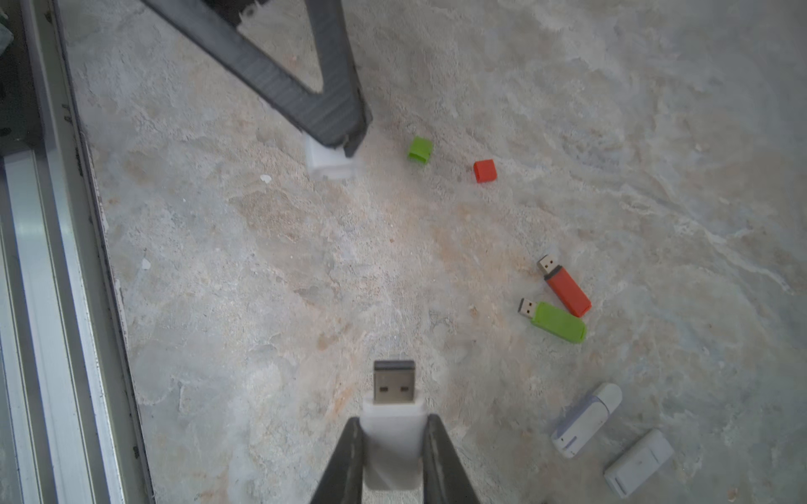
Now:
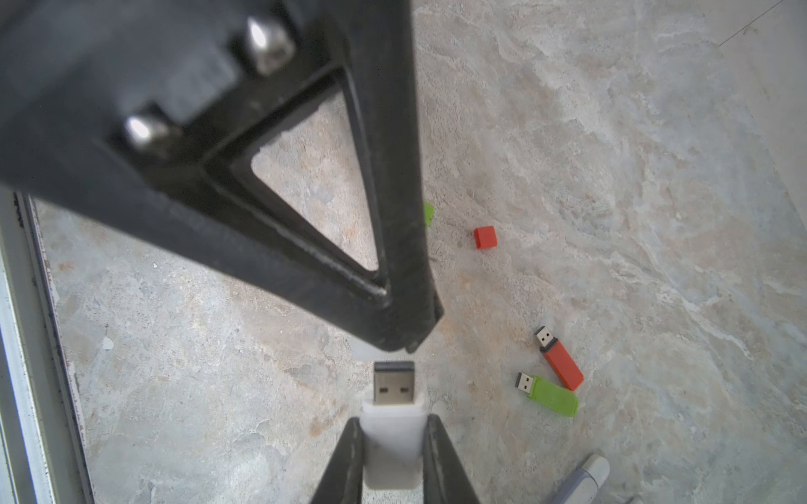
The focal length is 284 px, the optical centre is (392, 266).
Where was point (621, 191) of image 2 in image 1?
[631, 125]
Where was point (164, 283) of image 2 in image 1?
[192, 215]
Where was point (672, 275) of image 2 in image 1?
[692, 207]
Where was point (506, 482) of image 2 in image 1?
[510, 403]
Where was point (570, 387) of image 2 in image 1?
[577, 313]
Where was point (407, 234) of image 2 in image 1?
moved
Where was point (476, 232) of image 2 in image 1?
[475, 166]
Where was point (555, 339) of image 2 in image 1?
[559, 267]
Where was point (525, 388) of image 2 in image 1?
[527, 313]
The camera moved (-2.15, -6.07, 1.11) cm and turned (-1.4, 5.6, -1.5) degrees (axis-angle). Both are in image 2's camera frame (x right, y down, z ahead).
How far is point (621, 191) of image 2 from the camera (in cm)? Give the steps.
Same point in image 1: (631, 125)
Lens distortion: small, but non-square pixels can throw off triangulation
Estimated depth ≈ 28.9 cm
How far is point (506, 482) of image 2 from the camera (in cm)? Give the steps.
Same point in image 1: (510, 403)
Lens distortion: small, but non-square pixels can throw off triangulation
Estimated depth ≈ 22.2 cm
